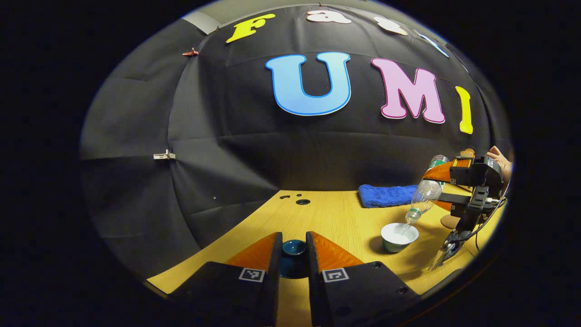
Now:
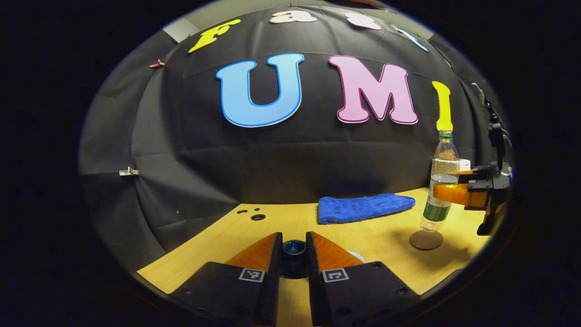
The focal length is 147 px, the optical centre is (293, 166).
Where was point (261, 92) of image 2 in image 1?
[313, 85]
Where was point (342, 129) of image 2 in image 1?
[384, 123]
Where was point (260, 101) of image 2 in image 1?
[313, 93]
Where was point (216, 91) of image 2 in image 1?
[267, 80]
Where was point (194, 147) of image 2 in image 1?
[240, 132]
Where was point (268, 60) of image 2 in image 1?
[318, 56]
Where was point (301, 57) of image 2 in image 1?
[348, 56]
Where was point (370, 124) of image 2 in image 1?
[407, 121]
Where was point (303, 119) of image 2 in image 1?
[350, 112]
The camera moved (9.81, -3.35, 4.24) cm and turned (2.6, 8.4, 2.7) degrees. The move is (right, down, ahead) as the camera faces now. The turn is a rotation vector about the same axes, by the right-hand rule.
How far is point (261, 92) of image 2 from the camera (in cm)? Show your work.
In image 1: (313, 85)
Lens distortion: too large to triangulate
Estimated depth ≈ 43.2 cm
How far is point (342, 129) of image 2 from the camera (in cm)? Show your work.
In image 1: (384, 123)
Lens distortion: too large to triangulate
Estimated depth ≈ 45.7 cm
